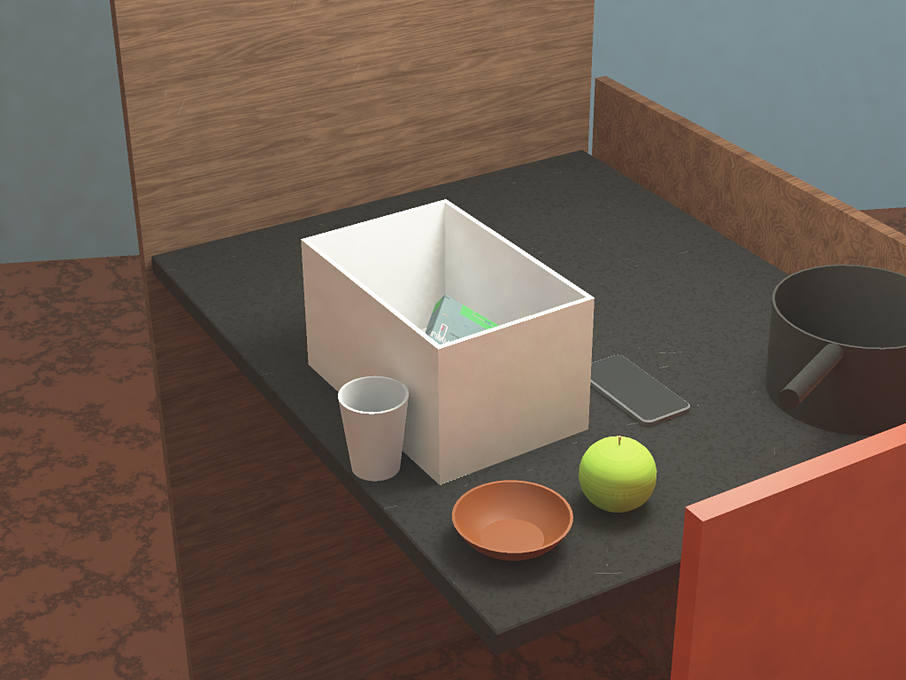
viewer distance to the phone seen at (635, 391): 1.84 m
the pot seen at (852, 373) depth estimate: 1.73 m
the spot at pixel (492, 420) depth estimate: 1.69 m
